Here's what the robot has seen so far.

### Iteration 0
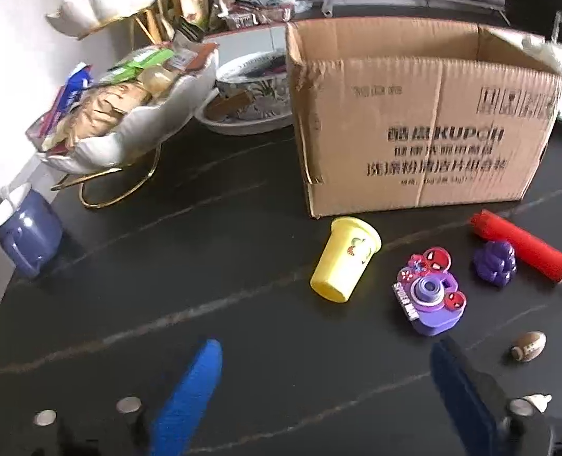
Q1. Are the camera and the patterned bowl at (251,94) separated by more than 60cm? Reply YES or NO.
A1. NO

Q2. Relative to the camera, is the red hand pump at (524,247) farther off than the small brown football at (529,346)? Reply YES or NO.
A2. YES

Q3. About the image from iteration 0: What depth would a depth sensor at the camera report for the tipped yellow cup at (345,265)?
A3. 22.5cm

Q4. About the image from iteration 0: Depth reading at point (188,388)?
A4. 9.0cm


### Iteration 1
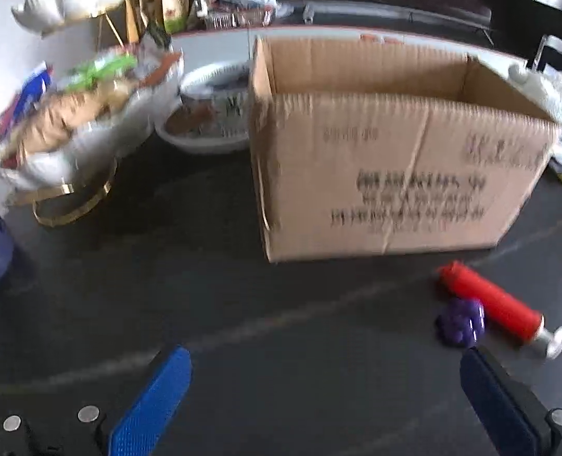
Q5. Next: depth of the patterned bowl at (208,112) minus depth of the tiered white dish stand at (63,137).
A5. 12.5cm

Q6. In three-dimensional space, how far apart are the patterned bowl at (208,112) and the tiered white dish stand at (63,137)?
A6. 18.3cm

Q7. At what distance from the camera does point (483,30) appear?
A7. 121.8cm

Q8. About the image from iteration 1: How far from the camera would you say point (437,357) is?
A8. 20.7cm

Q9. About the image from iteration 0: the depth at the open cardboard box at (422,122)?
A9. 21.6cm

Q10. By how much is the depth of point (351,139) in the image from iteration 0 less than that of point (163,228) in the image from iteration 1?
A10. 8.5cm

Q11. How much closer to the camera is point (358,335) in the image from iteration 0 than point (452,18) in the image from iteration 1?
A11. 98.8cm

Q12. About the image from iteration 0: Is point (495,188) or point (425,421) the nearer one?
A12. Point (425,421)

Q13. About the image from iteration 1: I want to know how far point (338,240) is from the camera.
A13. 26.1cm

